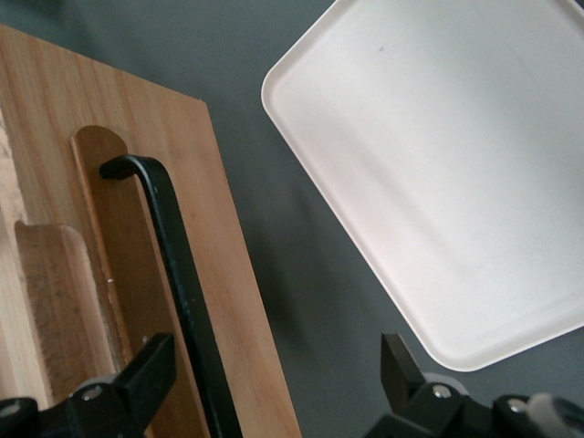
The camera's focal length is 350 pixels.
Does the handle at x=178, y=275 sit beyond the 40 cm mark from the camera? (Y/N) N
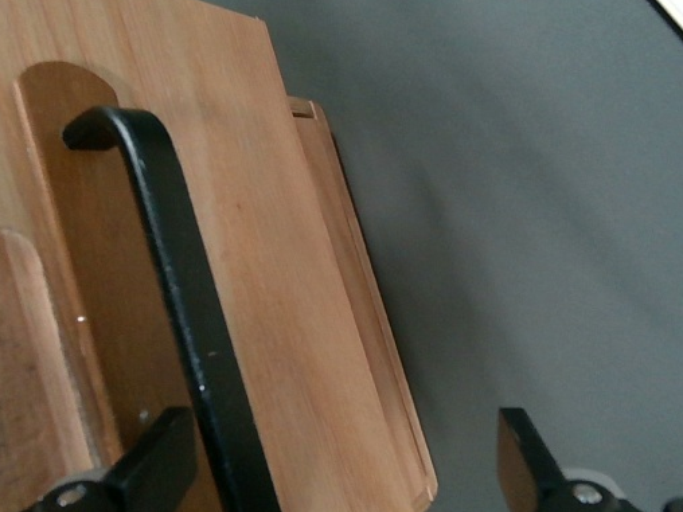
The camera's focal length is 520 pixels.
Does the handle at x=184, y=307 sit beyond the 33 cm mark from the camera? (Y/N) N
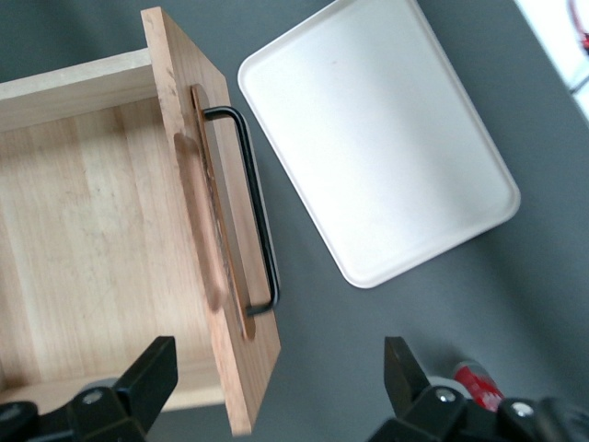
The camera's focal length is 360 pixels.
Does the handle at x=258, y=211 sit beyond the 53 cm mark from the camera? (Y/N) N
